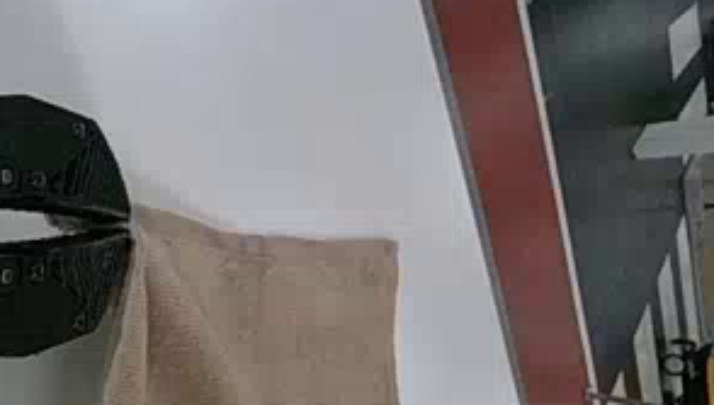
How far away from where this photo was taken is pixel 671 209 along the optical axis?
536.4cm

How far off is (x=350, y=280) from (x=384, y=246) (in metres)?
0.052

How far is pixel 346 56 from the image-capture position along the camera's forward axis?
0.420 m

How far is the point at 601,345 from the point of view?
3612 mm

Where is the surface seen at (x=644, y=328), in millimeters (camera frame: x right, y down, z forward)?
(2336, 1040, 4475)

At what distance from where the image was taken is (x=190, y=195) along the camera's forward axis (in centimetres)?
30.3

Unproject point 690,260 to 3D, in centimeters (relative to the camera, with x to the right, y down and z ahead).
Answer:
(361.0, 64.5, 603.5)

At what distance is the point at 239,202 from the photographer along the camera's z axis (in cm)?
33.0

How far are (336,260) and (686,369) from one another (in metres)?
6.052

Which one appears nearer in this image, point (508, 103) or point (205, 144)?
point (205, 144)

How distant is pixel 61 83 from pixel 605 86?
4231mm

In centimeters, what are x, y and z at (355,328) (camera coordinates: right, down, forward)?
(-0.2, 9.7, 40.3)

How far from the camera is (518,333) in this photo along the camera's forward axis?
2609mm

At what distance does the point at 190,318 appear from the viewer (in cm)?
27.2

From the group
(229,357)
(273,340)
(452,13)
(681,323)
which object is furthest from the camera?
(681,323)

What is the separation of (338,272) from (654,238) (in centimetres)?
514.4

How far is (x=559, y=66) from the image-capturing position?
321.5cm

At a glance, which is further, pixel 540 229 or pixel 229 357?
pixel 540 229

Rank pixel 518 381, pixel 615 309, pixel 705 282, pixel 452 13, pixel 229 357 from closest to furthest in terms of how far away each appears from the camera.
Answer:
pixel 229 357 → pixel 452 13 → pixel 518 381 → pixel 615 309 → pixel 705 282

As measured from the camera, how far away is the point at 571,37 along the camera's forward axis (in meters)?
3.417

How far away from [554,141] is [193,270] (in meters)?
3.074

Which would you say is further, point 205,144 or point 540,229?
point 540,229

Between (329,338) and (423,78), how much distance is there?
0.261 metres
